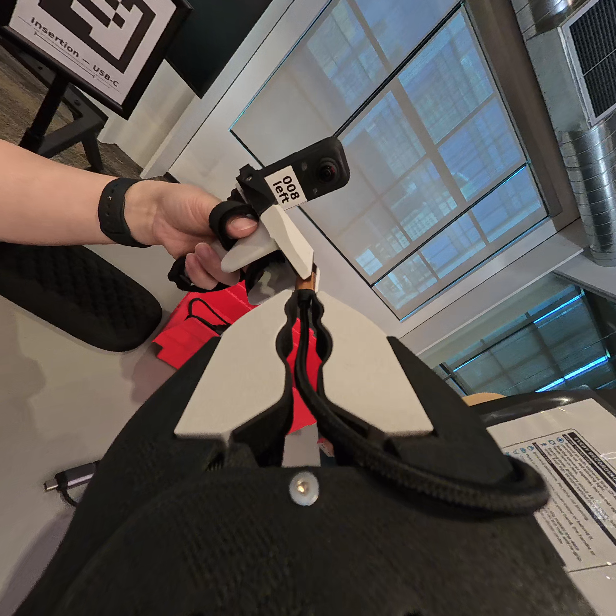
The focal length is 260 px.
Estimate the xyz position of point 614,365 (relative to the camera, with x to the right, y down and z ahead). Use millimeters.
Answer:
(4934, 921, 4155)

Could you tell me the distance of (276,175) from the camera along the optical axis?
25.2 centimetres

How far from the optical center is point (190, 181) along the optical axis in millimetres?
2555

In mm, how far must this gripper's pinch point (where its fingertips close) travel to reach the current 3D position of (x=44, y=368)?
303

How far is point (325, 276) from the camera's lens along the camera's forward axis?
10.346 ft

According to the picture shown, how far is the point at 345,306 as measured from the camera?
0.373 feet

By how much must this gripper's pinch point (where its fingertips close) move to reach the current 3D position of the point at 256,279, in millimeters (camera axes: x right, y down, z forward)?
(-42, -17, 70)

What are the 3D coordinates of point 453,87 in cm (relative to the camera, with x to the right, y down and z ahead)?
(133.0, -201.8, 236.8)

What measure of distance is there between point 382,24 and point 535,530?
3.228 metres

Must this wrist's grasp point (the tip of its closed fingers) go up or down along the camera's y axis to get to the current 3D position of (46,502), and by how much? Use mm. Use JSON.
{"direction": "down", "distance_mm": 166}

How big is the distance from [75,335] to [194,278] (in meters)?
0.202

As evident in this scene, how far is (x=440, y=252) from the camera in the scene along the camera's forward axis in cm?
316.3

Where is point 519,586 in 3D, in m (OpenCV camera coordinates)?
(0.032, 0.042, 0.039)

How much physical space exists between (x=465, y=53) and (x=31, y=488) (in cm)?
350.9

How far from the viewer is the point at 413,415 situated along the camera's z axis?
0.068 metres

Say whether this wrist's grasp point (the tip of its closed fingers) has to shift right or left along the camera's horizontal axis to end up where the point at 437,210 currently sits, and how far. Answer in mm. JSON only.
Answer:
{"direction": "right", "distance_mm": 1461}

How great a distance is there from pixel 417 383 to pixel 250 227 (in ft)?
0.490

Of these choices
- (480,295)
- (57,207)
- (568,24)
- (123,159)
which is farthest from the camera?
(480,295)

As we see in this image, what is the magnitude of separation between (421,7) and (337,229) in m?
1.862

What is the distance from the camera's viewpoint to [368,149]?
8.464 ft

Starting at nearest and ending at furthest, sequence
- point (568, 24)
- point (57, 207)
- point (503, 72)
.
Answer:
point (57, 207)
point (568, 24)
point (503, 72)

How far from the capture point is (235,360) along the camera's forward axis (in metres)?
0.085

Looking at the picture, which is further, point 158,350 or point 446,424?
point 158,350

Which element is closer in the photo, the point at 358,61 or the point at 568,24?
the point at 568,24

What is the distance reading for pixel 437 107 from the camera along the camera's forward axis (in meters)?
2.438

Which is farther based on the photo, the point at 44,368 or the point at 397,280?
the point at 397,280

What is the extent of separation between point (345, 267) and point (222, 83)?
2028 mm
